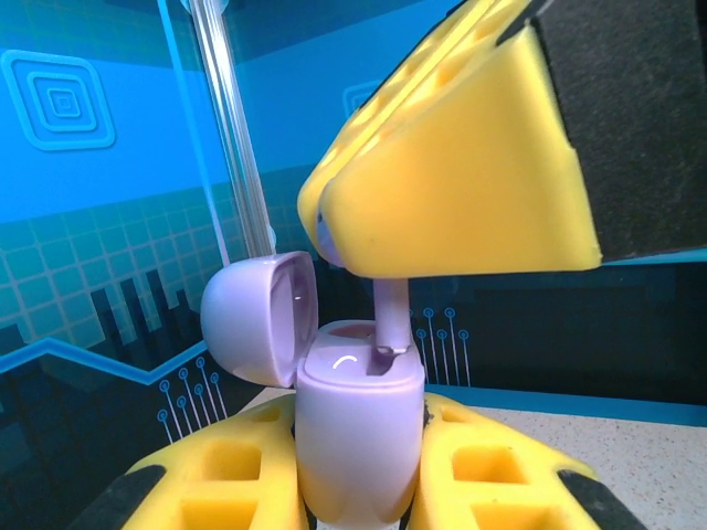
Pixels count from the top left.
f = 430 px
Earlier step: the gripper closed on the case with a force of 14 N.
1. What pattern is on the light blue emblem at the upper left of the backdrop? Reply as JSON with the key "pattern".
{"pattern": "nested rounded squares"}
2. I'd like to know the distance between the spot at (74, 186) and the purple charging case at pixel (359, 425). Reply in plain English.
Going straight from the spot at (74, 186) to the purple charging case at pixel (359, 425) covers 61.3 centimeters.
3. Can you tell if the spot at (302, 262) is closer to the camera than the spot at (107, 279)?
yep
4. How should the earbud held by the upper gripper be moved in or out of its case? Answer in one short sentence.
Grip it gently and move it straight up or down in line with its slot.
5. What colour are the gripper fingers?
Yellow, with black parts.
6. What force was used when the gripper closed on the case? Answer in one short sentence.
The gripper closed on the case with a force of 14 N.
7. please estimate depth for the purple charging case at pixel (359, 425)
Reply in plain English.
The camera depth at the purple charging case at pixel (359, 425) is 6.0 centimeters.
